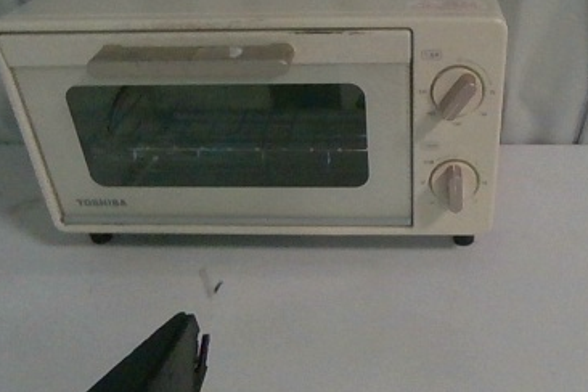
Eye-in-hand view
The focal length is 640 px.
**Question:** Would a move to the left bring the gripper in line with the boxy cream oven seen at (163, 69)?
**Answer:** yes

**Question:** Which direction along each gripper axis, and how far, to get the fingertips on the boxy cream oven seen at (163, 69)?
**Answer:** left 14.1 cm, down 6.9 cm, forward 29.0 cm

